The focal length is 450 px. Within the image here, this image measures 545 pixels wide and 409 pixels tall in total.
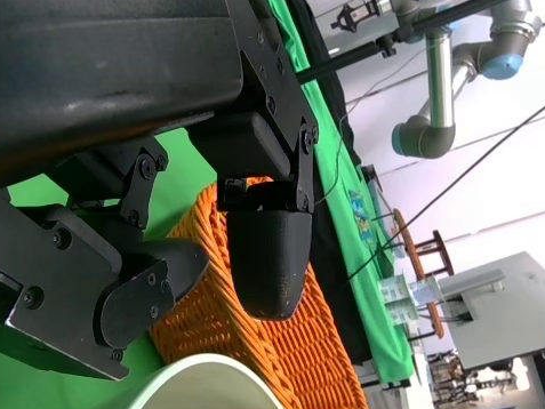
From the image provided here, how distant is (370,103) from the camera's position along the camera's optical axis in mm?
1940

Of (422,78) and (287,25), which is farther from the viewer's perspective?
(422,78)

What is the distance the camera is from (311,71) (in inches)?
33.54

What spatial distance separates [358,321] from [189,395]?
0.781 metres

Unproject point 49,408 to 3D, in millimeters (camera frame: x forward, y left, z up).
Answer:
(206, 108, -98)

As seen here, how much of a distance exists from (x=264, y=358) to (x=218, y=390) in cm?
5.3

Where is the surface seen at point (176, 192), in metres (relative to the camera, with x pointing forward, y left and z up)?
(0.413, 0.089, 0.011)

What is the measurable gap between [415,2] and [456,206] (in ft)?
3.142

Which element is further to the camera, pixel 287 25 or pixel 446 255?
pixel 446 255

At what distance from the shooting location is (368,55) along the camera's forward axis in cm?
83.6

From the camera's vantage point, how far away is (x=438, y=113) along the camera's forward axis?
1442mm

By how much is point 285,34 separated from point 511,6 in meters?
1.014

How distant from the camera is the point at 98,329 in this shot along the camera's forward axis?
92 millimetres

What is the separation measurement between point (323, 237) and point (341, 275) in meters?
0.089

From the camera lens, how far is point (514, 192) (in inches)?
75.93

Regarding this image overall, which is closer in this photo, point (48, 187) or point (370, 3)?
point (48, 187)

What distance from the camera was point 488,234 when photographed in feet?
6.490

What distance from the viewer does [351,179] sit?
110.0 centimetres

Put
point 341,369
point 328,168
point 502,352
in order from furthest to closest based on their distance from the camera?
point 502,352 → point 328,168 → point 341,369

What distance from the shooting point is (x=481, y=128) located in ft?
6.346

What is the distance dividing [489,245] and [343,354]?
178.1 cm

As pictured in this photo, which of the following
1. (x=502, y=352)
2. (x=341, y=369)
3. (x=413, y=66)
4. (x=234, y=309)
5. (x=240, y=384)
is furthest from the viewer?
(x=413, y=66)

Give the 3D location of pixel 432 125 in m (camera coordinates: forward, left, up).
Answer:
(1.478, -0.518, 0.257)
